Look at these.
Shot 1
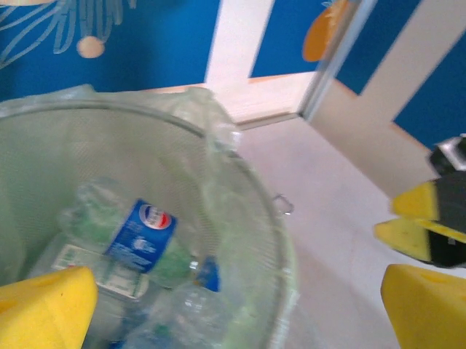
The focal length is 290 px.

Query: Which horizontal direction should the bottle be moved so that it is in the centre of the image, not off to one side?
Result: right
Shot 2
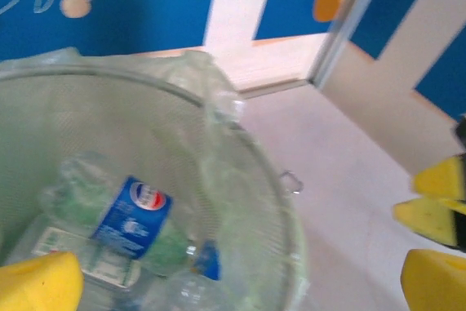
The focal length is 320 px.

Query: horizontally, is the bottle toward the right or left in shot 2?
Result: left
